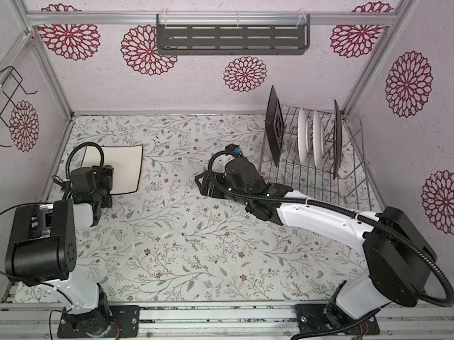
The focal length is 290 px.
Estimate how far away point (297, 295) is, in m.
0.805
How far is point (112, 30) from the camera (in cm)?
99.1
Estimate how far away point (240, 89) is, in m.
1.206
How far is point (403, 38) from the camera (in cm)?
95.6
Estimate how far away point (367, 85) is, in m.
1.140
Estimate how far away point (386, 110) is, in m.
1.031
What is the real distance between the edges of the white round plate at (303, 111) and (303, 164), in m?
0.179
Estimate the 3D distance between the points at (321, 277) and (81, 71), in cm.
105.6
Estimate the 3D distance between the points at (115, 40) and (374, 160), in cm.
106.1
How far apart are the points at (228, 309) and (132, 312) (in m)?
0.257
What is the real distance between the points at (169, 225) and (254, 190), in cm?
37.6
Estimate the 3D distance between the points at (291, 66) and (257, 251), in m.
0.685
